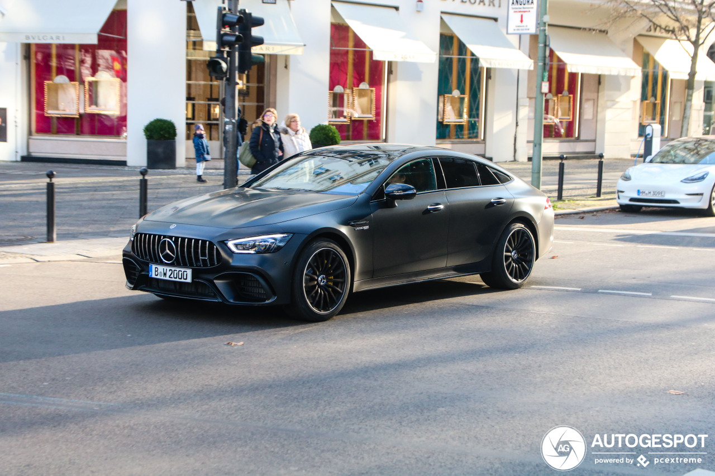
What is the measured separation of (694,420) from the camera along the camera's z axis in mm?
4844

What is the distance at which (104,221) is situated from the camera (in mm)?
13414

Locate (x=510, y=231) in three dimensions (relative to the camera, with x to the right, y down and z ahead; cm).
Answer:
(158, -6, 882)

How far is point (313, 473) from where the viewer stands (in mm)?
3957

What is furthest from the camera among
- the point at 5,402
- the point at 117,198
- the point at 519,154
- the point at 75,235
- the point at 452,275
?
the point at 519,154

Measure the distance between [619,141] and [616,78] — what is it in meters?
2.31

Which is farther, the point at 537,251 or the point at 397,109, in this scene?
the point at 397,109

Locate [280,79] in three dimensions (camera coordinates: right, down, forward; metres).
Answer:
(-2.03, -4.19, 22.70)

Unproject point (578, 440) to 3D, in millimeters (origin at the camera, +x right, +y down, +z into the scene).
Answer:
(1157, 1059, 4496)

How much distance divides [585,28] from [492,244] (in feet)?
76.9

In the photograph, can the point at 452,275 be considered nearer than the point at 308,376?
No

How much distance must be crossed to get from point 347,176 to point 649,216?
33.6ft

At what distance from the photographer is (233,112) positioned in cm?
1254

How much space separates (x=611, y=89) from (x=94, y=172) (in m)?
19.3

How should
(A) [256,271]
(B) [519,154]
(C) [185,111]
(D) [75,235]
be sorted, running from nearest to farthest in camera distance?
(A) [256,271] → (D) [75,235] → (C) [185,111] → (B) [519,154]

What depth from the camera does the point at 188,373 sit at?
220 inches

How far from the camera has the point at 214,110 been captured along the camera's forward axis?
76.0ft

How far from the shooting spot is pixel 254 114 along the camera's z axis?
923 inches

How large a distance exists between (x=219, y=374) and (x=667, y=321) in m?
4.14

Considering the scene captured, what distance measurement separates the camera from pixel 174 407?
4875 millimetres

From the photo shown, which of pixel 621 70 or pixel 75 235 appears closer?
pixel 75 235

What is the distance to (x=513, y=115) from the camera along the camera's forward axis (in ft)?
89.8

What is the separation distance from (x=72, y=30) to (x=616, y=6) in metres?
17.0
